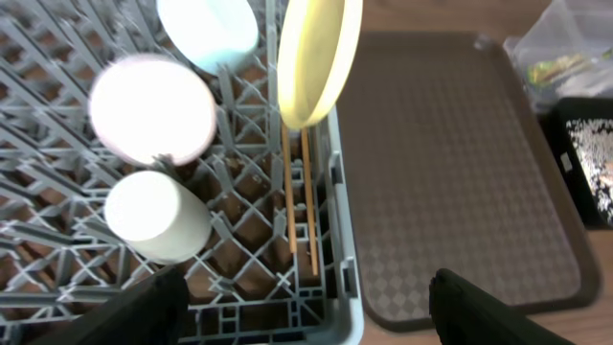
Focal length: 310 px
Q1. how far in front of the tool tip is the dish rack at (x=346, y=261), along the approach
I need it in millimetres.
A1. 129 mm

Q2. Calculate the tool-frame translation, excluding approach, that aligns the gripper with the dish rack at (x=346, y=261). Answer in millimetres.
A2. 31 mm right, 107 mm down

